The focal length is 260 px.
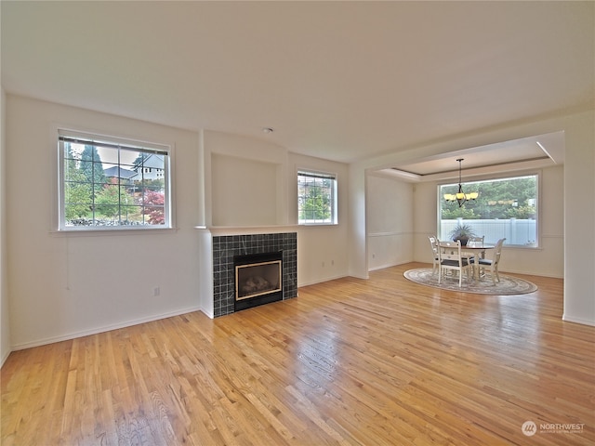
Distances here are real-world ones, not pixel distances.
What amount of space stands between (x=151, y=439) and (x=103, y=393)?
2.48 ft

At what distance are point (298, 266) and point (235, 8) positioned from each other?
428cm

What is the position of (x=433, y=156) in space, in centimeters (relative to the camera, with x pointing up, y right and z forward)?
(118, 241, 454)

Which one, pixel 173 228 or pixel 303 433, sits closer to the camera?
pixel 303 433

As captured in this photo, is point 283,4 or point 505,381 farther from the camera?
point 505,381

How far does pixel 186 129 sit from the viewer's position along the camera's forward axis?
376 cm

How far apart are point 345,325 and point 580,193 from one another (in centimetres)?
342

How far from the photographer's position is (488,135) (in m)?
3.83

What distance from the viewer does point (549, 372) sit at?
221cm

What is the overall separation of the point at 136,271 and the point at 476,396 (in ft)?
12.5

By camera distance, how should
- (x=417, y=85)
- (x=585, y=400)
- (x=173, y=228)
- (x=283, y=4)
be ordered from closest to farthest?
(x=283, y=4)
(x=585, y=400)
(x=417, y=85)
(x=173, y=228)

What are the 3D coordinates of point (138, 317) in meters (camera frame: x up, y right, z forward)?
(-1.25, -2.11, 3.40)

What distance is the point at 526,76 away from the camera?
2.37 m

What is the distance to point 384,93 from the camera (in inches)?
106

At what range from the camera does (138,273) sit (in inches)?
134

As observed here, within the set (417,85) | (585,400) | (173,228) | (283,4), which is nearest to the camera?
(283,4)

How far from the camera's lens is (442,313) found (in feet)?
11.9

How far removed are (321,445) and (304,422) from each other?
8.1 inches

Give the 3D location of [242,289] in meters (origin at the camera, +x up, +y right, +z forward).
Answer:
(-1.04, -0.86, 4.00)

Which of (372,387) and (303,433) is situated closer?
(303,433)

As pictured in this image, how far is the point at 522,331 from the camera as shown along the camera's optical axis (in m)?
3.02

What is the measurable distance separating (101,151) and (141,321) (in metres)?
2.25

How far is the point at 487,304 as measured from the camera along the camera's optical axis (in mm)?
3988
